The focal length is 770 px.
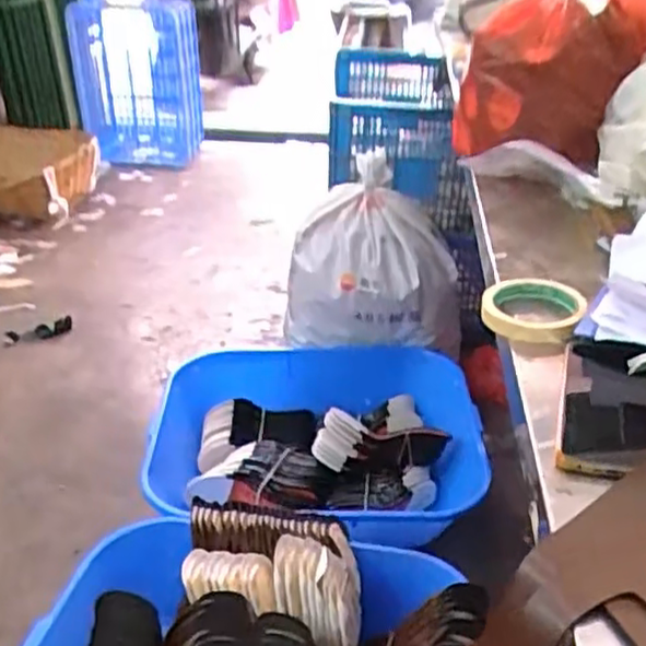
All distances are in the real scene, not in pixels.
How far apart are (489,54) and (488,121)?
0.089 m

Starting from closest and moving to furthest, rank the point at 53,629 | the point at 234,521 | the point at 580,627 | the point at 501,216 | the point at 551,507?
the point at 580,627
the point at 551,507
the point at 501,216
the point at 53,629
the point at 234,521

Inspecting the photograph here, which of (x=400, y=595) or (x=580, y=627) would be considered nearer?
(x=580, y=627)

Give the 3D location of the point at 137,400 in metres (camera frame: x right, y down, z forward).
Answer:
(-0.432, 0.183, 1.816)

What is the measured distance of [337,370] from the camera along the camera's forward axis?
1.680 meters

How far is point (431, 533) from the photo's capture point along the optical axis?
1.264 m

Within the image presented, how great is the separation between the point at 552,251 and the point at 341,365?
2.832ft

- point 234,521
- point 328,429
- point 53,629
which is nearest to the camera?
point 53,629

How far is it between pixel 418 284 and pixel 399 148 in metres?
0.634

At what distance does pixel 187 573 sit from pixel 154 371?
2.882ft

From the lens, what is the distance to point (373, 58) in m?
2.459

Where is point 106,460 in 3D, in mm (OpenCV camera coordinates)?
(-451, 289, 1621)

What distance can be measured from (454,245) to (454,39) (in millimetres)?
530

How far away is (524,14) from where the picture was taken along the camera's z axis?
100.1cm

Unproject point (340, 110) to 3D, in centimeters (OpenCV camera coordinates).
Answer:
(3.8, -44.1, 164.6)

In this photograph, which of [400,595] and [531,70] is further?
[400,595]

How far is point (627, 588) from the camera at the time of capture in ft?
1.358

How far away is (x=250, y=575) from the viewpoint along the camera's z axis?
3.396 feet

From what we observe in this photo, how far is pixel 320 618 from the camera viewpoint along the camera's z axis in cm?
100.2

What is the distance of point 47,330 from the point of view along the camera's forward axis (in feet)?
6.826

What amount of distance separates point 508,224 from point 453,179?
842 mm

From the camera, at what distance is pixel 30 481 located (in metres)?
1.537

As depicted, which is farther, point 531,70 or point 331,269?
point 331,269
